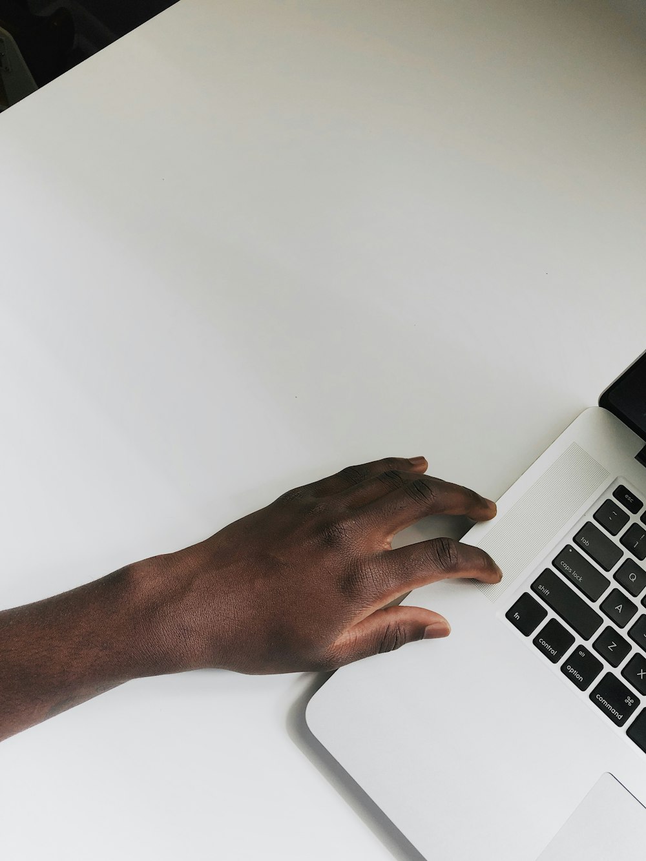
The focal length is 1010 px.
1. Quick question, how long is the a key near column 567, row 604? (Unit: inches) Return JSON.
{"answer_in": 1.6}
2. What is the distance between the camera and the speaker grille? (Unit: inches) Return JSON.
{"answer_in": 21.2}
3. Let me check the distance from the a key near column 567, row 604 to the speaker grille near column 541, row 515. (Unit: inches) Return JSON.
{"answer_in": 1.9}
